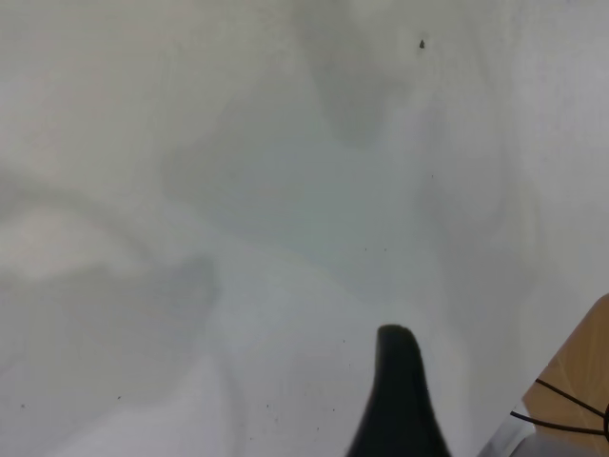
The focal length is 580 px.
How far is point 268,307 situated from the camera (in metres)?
0.28

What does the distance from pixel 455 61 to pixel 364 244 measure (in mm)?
128

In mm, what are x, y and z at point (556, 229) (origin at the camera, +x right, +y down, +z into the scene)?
(173, -4, 414)

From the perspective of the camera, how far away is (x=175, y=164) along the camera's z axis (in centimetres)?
25.4

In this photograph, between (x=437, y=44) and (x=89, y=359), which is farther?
(x=437, y=44)

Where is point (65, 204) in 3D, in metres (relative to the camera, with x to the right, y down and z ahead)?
(-0.096, -0.012, 0.229)

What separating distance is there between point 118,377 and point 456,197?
0.22 m

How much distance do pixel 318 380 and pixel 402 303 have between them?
0.222ft

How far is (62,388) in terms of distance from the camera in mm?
232

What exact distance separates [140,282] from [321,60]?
0.465ft

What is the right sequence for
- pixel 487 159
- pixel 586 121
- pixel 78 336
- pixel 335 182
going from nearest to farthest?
pixel 78 336 < pixel 335 182 < pixel 487 159 < pixel 586 121

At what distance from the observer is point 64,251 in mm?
230

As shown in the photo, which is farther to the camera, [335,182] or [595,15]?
[595,15]

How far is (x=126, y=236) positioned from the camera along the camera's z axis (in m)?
0.24

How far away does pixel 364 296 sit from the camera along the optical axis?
318mm

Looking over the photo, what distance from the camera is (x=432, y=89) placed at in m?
0.34

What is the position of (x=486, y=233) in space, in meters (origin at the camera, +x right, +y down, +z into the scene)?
(0.112, -0.001, 0.372)

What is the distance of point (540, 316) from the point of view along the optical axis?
0.41 metres

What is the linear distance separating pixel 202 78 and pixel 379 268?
138 mm

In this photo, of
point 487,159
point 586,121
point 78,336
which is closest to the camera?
point 78,336

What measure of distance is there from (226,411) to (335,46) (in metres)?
0.19

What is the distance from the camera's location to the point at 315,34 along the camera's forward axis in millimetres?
294

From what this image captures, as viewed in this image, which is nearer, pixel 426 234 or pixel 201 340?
pixel 201 340
